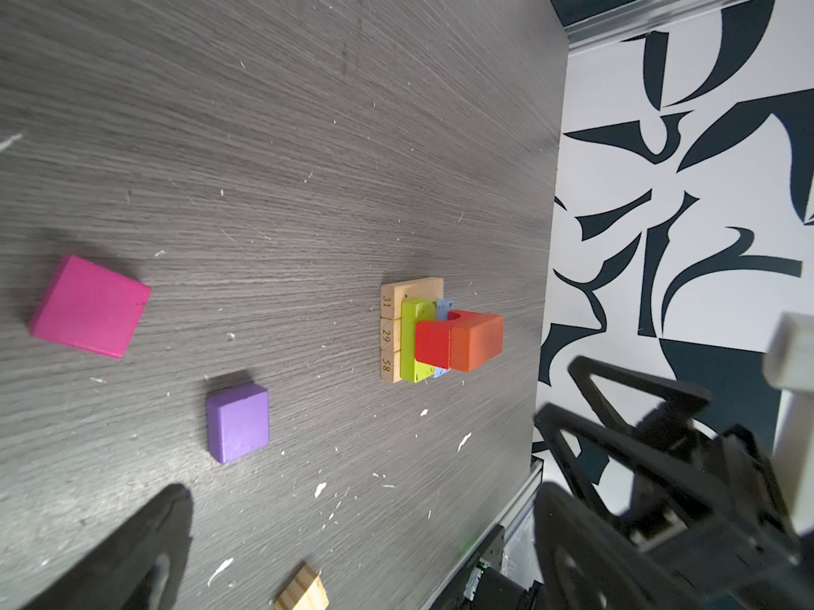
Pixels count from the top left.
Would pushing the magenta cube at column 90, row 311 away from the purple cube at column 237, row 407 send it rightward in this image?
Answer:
no
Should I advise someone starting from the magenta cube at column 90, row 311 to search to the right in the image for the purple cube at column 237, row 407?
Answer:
yes
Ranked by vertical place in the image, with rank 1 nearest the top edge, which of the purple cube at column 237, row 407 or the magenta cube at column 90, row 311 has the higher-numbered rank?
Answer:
the purple cube
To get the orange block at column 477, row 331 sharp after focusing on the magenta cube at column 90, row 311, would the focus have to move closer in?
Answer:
no
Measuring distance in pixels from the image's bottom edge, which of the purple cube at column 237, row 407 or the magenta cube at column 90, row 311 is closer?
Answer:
the purple cube
